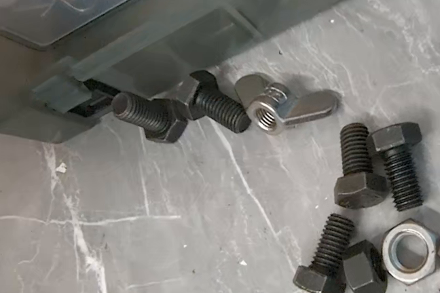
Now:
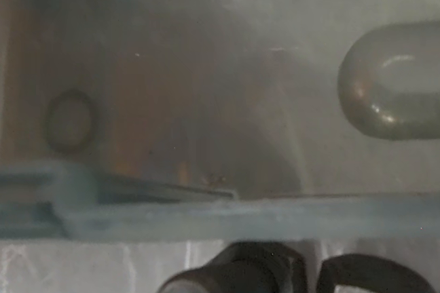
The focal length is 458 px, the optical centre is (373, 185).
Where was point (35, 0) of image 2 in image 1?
[61, 52]
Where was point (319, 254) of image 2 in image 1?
[187, 100]
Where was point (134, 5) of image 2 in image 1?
[99, 37]
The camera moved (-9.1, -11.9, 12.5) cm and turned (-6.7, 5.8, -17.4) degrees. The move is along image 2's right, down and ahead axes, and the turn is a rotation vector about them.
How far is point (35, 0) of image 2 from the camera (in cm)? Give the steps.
Match in image 1: (61, 52)
Lens distortion: small, but non-square pixels can throw off triangulation
Depth by eye ~ 12.3 cm
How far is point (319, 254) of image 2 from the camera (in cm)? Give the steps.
Match in image 1: (187, 100)
Lens distortion: small, but non-square pixels can throw off triangulation
Depth by eye ~ 10.6 cm
